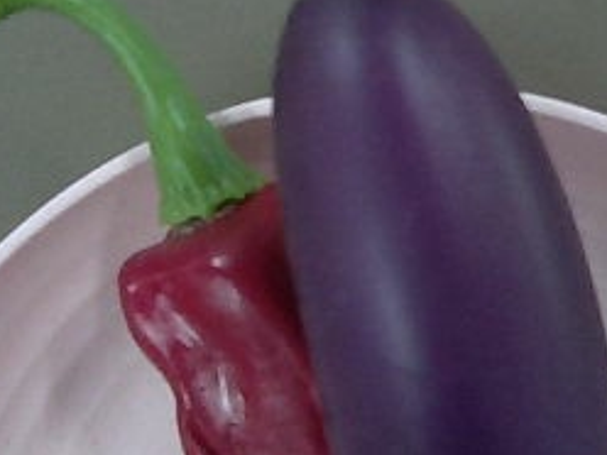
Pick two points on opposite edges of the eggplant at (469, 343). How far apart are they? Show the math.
Real size ≈ 4.0 cm
Endpoints: (314, 369), (599, 323)
Size in the image = sqrt((599 - 314)^2 + (369 - 323)^2) = 289 px
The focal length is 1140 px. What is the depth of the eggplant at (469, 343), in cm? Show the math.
Depth = focal length * real size / size in the image = 1140 * 4.0 / 289 = 15.8 cm
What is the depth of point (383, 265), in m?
0.15
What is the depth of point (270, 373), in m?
0.17
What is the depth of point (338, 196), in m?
0.15
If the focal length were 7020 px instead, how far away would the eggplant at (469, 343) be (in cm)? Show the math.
Depth = focal length * real size / size in the image = 7020 * 4.0 / 289 = 97.2 cm
